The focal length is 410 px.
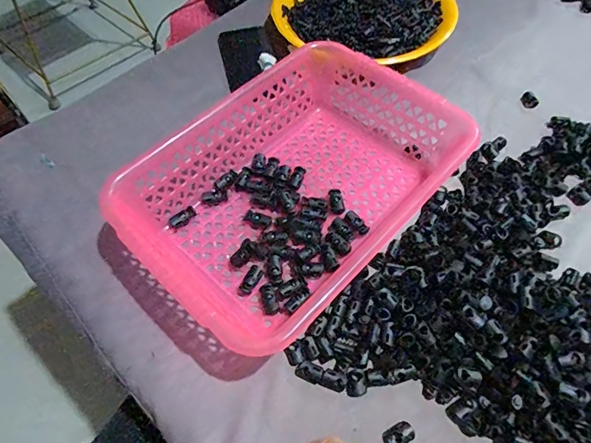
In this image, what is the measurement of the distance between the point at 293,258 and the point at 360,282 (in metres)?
0.07

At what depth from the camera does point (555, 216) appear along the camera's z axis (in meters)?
0.41

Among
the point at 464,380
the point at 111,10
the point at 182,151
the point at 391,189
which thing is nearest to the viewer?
the point at 464,380

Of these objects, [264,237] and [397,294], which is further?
[264,237]

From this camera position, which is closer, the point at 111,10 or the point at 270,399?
the point at 270,399

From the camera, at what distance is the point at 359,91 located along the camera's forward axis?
45.7 centimetres

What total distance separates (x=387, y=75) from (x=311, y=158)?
0.12 m

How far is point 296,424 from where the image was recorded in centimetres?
31.9

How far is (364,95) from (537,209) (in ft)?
0.70

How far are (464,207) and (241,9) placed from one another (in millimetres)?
448

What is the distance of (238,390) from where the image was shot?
0.33 meters

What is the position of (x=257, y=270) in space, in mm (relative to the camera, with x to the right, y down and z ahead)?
(-35, 46, 381)

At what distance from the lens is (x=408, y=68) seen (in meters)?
0.51

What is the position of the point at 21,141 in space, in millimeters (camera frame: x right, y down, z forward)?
(-316, -92, 472)

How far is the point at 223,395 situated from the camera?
1.083 ft

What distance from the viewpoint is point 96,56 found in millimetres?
1231

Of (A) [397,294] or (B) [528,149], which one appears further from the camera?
(B) [528,149]

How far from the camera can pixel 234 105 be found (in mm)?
412

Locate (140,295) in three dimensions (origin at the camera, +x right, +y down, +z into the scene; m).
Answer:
(-0.144, 0.069, 0.379)

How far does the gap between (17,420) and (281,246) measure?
0.98 m

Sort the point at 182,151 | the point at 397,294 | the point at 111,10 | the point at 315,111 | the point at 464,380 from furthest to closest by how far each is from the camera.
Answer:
the point at 111,10 > the point at 315,111 > the point at 182,151 > the point at 397,294 > the point at 464,380

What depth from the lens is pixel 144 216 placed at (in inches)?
15.25

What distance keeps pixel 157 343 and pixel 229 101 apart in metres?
0.24
